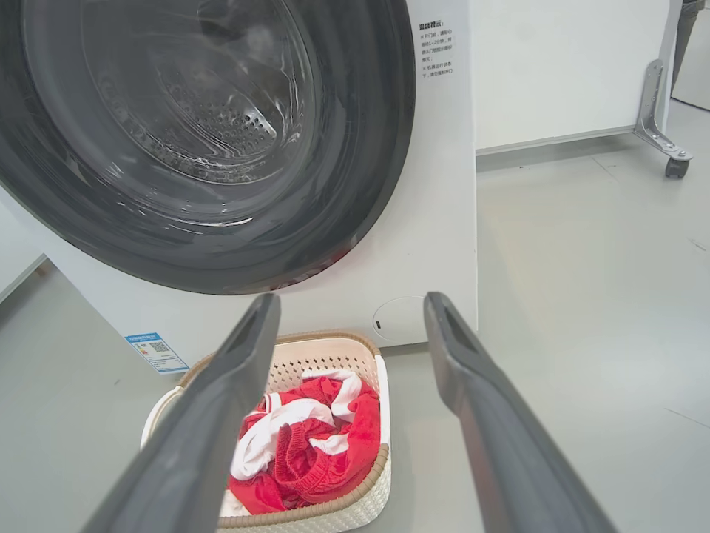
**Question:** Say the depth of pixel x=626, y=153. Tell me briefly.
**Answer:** Estimated at 39.5 inches.

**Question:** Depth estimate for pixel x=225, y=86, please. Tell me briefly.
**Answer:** I'd estimate 17.1 inches.

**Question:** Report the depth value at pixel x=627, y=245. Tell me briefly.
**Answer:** Around 28.3 inches.

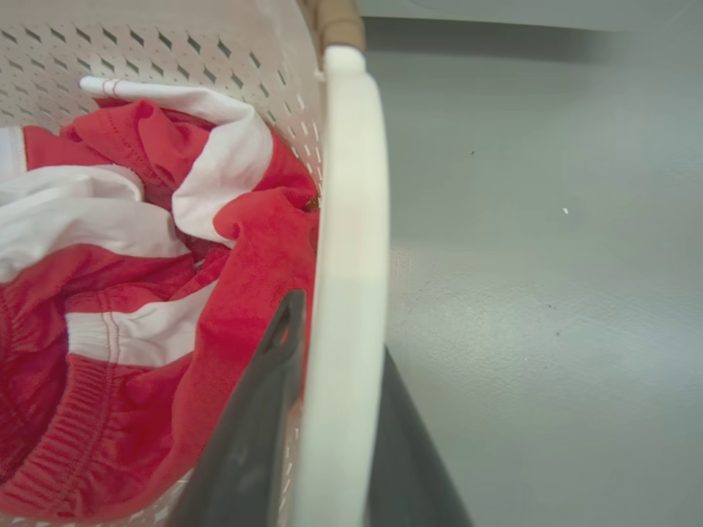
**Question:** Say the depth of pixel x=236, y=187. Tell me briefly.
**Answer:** Estimated at 6.3 inches.

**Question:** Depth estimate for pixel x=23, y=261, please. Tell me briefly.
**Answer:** I'd estimate 4.6 inches.

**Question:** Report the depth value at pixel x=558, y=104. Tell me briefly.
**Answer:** Around 9.0 inches.

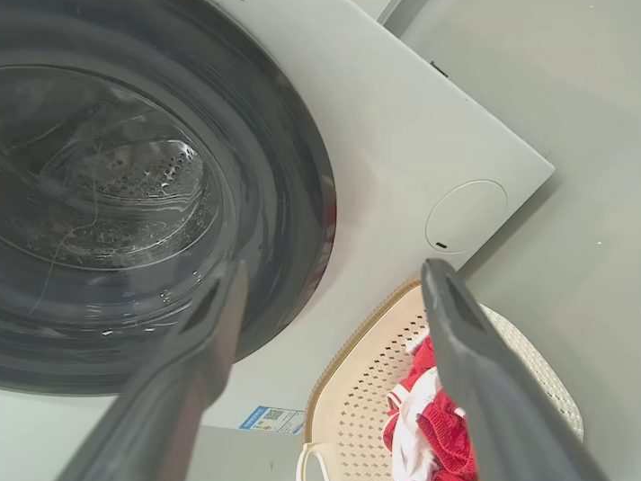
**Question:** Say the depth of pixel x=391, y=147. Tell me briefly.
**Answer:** Estimated at 18.2 inches.

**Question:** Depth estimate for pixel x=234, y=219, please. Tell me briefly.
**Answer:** I'd estimate 19.0 inches.

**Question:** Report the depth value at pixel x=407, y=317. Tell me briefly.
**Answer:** Around 20.2 inches.

